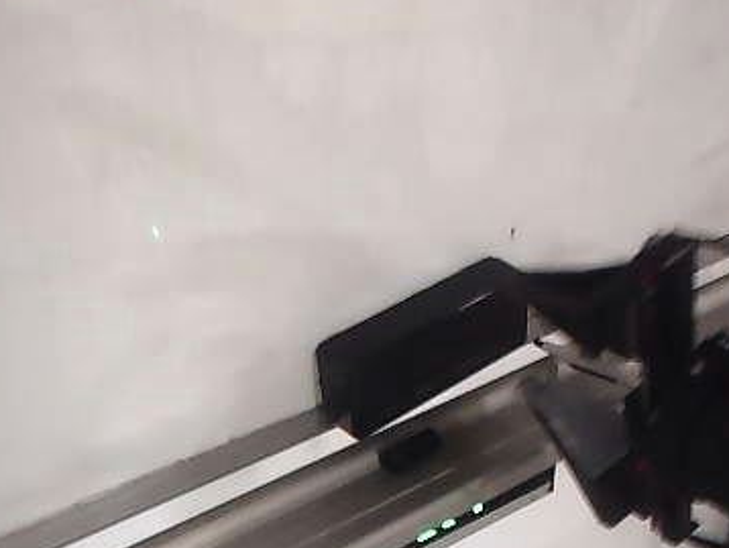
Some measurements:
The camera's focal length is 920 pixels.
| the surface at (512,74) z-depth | 49.7 centimeters |
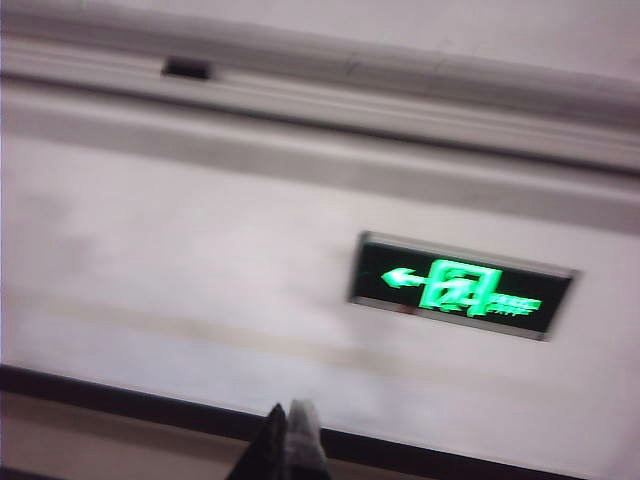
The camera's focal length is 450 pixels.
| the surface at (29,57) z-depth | 39.1 centimeters |
